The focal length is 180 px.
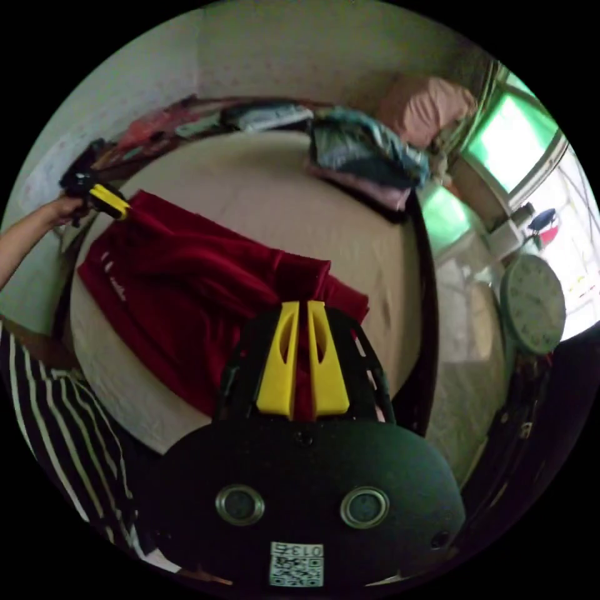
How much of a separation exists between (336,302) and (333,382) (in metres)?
0.178

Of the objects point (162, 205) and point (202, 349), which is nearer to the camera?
point (202, 349)

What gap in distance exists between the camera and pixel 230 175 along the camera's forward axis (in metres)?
0.345

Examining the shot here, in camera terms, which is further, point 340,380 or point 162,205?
point 162,205

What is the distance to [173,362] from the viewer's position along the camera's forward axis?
0.201 meters

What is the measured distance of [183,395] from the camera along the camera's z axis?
192 millimetres

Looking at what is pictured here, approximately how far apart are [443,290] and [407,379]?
0.177m

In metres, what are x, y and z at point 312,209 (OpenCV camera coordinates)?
(0.023, -0.200, 0.333)

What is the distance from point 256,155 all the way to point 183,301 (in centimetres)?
45.4

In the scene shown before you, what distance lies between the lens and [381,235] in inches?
13.32

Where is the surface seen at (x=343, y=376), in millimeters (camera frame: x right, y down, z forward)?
(18, 30, 70)

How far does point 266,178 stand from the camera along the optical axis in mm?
353

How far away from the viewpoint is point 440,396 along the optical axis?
0.198 m

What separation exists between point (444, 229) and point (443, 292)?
220 mm

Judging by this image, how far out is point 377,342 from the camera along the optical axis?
0.858ft

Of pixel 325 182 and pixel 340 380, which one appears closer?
pixel 340 380

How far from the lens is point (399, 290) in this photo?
0.299 m
